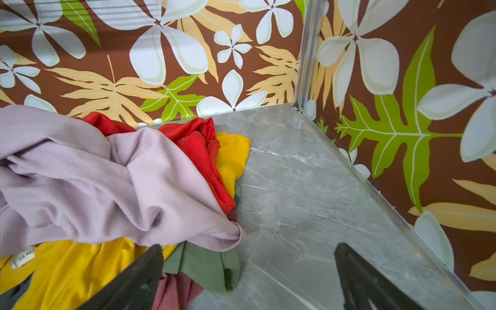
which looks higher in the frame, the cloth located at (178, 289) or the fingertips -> the fingertips
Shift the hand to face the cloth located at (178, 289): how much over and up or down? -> 7.9 centimetres to the left, then 13.4 centimetres down
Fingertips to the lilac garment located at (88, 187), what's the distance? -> 17.2 centimetres
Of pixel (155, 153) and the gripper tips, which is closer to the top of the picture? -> pixel (155, 153)
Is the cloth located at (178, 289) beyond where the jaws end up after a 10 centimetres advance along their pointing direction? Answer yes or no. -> no
